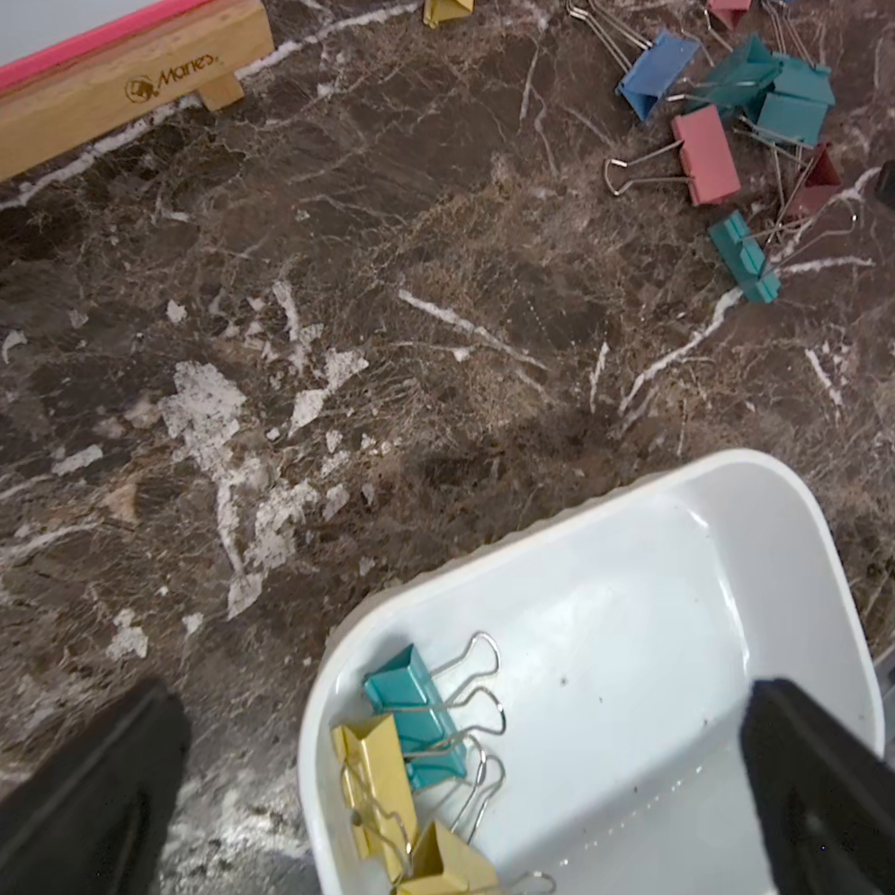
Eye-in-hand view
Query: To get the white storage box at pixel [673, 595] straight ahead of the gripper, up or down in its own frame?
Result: Down
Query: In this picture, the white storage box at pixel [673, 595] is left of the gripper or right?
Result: Right
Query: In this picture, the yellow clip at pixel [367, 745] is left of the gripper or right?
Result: Left
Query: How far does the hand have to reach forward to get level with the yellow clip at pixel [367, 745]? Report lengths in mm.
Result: 84 mm
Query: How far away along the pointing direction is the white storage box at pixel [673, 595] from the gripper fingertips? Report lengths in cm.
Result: 17 cm
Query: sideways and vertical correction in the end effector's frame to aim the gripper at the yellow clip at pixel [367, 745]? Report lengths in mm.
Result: 38 mm left, then 140 mm down
